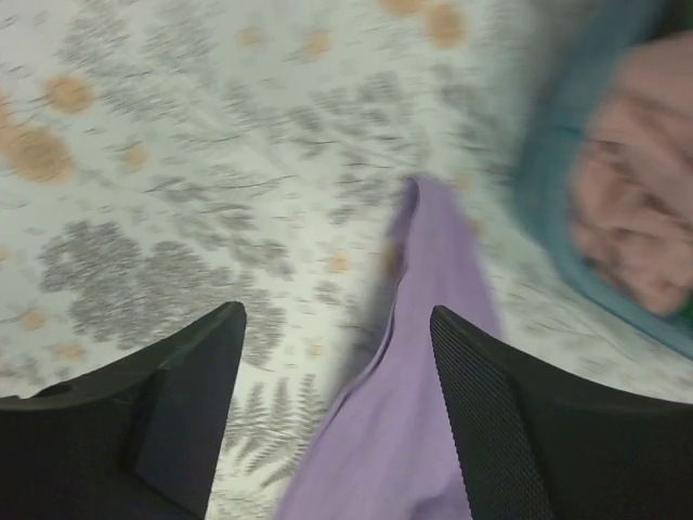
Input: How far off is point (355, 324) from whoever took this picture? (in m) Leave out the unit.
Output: 0.31
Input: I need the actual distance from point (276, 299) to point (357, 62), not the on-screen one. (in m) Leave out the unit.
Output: 0.17
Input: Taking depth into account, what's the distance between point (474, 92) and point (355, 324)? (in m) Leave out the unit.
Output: 0.19
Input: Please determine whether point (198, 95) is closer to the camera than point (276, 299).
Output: yes
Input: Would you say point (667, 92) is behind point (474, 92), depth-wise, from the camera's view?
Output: no
